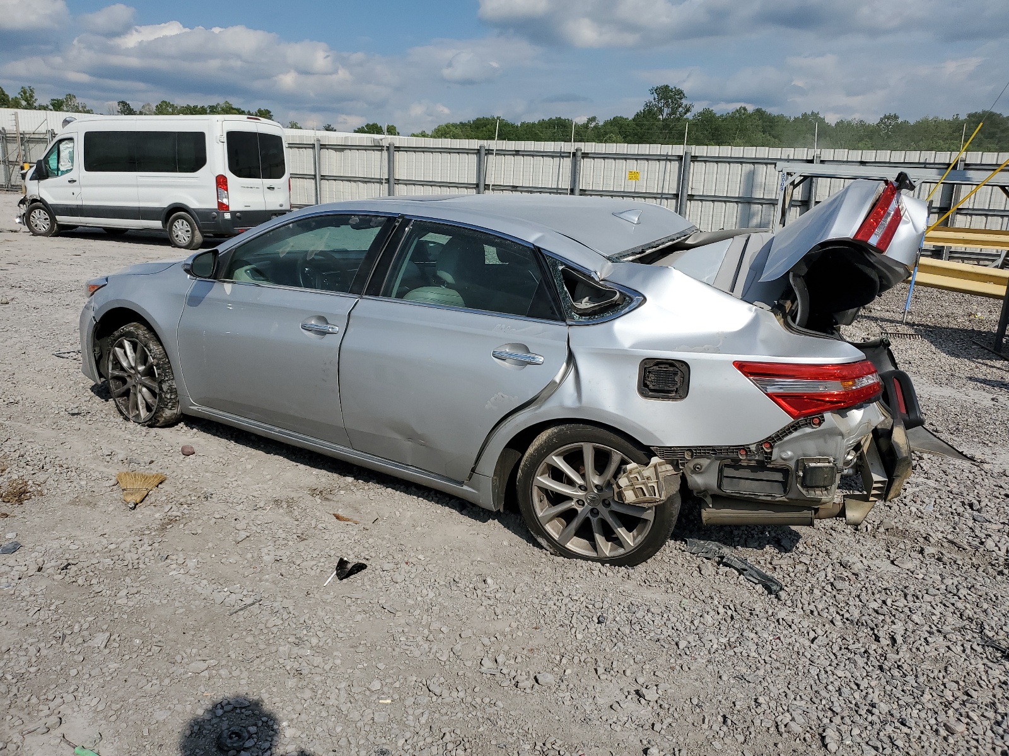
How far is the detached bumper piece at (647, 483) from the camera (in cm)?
325.2
